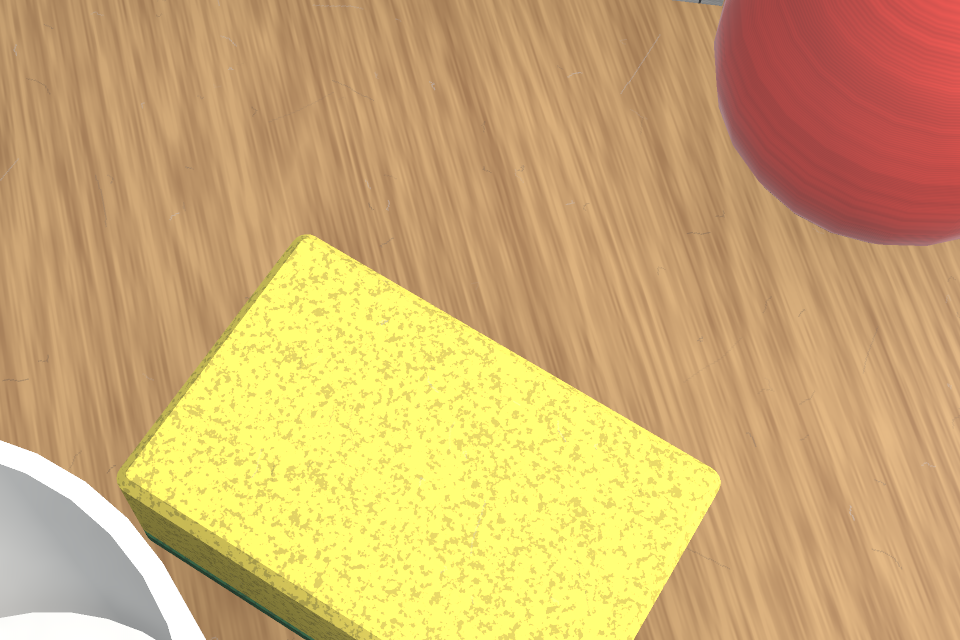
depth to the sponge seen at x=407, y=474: 0.270 m
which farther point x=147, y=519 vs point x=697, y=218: point x=697, y=218
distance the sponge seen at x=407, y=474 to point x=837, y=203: 0.104 m
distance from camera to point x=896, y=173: 0.285 m
